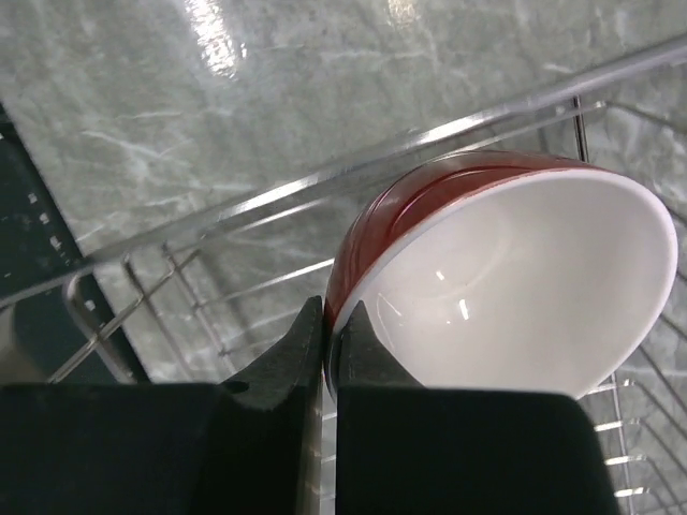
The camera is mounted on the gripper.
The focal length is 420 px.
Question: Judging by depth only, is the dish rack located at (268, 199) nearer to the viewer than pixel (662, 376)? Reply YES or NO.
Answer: YES

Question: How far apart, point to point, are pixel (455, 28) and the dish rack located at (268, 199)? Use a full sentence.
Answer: The segment joining pixel (455, 28) and the dish rack located at (268, 199) has a length of 12 cm.

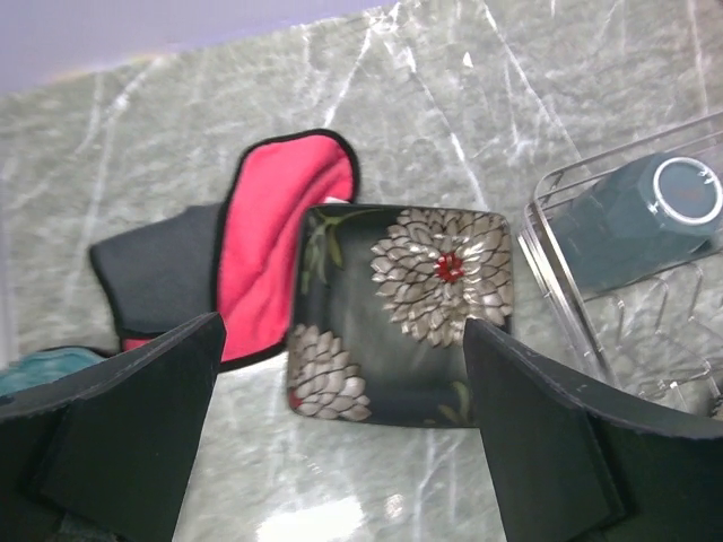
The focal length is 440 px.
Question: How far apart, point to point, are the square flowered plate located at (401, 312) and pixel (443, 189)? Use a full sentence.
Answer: The segment joining the square flowered plate located at (401, 312) and pixel (443, 189) has a length of 13 cm.

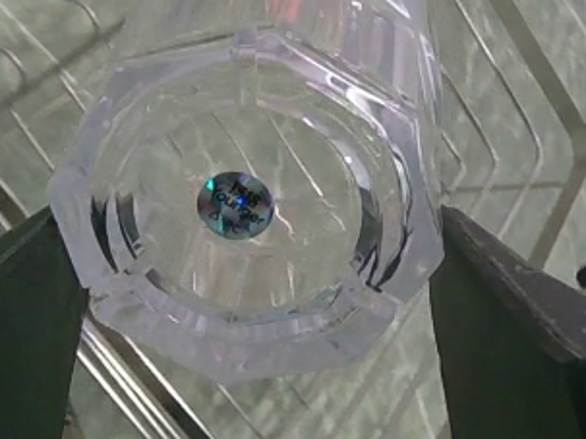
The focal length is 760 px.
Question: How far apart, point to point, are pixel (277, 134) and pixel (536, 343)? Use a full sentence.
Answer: The segment joining pixel (277, 134) and pixel (536, 343) has a length of 6 cm.

